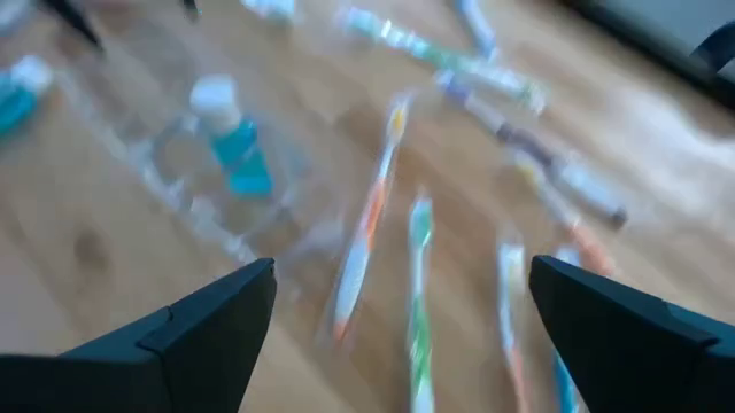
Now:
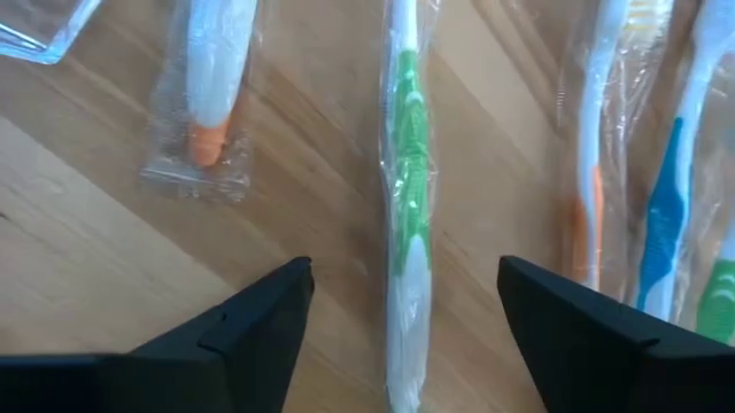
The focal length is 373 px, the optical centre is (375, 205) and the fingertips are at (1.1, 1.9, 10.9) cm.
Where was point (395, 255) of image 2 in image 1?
[414, 386]
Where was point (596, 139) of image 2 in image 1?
[510, 327]
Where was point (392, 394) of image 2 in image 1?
out of view
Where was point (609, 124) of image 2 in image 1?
[513, 321]
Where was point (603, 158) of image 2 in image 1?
[516, 339]
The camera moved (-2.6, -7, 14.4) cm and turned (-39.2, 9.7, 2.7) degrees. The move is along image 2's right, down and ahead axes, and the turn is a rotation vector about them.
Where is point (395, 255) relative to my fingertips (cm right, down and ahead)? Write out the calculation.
Match in image 1: (414, 386)
Lens distortion: small
Without the rotation = (414, 386) rotated by (39.2, -9.7, -2.7) degrees = (350, 116)
Parallax in y = 116 - 255 = -139 px
Pixels from centre = 116 - 205 = -89 px
Depth = (focal length * move down - pixels from centre * move ahead) / parallax = (373 * (-7) - (-89) * 14.4) / (-139) = (-2611 - (-1281.6)) / (-139) = -1329.4 / (-139) = 9.6 cm
Right of the camera = (x - centre x) * depth / focal length = (395 - 375) * 9.6 / 373 = 0.5 cm
Down from the camera = (y - centre y) * depth / focal length = (255 - 205) * 9.6 / 373 = 1.3 cm
From the fingertips = (right, down, depth) - fingertips = (0.5, 1.3, 9.6) - (1.1, 1.9, 10.9) = (-0.6, -0.6, -1.3) cm
Is that point where the fingertips would close? maybe
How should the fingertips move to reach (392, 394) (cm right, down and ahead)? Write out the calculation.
Match in image 1: out of view, so can't triangulate
Estimated depth ~ 10.0 cm
Right of the camera = (x - centre x) * depth / focal length = (392 - 375) * 10.0 / 373 = 0.5 cm
Down from the camera = (y - centre y) * depth / focal length = (394 - 205) * 10.0 / 373 = 5.1 cm
From the fingertips = (right, down, depth) - fingertips = (0.5, 5.1, 10.0) - (1.1, 1.9, 10.9) = (-0.6, 3.2, -0.9) cm
Is that point where the fingertips would close? no
